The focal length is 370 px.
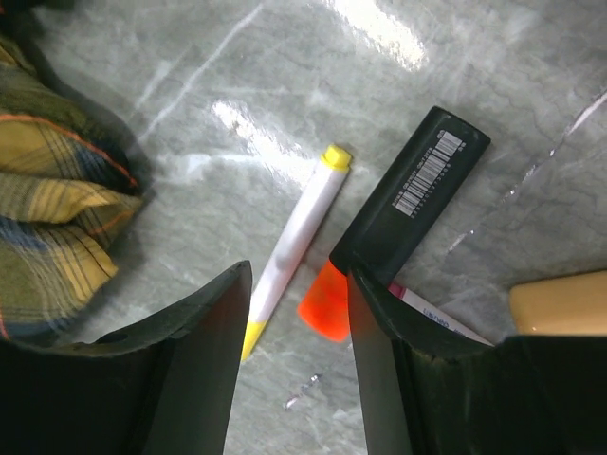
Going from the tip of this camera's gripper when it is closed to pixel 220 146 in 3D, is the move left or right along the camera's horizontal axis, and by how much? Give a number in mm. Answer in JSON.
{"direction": "left", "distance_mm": 36}

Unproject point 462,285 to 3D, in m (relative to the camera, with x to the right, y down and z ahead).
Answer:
(0.064, 0.026, 0.158)

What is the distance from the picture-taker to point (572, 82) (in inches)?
4.95

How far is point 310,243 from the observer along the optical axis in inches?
6.78

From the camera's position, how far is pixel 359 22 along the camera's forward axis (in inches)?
5.44

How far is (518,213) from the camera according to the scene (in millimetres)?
143

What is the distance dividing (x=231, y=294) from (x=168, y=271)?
100 millimetres

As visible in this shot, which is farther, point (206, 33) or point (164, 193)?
point (164, 193)

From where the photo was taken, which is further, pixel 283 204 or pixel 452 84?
pixel 283 204

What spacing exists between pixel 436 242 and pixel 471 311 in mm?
35

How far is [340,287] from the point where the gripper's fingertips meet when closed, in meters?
0.021

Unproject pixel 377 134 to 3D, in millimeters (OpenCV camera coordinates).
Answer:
(26, -37, 149)

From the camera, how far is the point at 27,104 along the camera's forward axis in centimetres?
15.3

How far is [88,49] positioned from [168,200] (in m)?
0.079

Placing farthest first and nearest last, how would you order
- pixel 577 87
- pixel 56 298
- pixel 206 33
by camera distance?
pixel 56 298, pixel 206 33, pixel 577 87

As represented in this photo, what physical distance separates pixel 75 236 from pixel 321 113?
122mm

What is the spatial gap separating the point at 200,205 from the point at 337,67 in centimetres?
9.0

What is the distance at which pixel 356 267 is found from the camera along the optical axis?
0.136 m

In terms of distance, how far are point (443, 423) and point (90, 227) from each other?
175mm

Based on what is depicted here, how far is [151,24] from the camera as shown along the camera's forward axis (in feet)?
0.528

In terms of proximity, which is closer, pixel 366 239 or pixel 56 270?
pixel 366 239

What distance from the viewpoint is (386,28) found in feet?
0.448

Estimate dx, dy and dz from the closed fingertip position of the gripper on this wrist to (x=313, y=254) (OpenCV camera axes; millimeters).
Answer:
(7, -5, 24)

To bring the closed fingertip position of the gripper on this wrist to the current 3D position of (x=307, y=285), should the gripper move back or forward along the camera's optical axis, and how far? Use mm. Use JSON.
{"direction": "forward", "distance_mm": 30}

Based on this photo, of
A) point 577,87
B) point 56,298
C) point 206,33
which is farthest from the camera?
point 56,298

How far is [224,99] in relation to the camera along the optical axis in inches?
6.38

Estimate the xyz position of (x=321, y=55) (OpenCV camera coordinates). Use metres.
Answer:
(0.004, -0.067, 0.146)
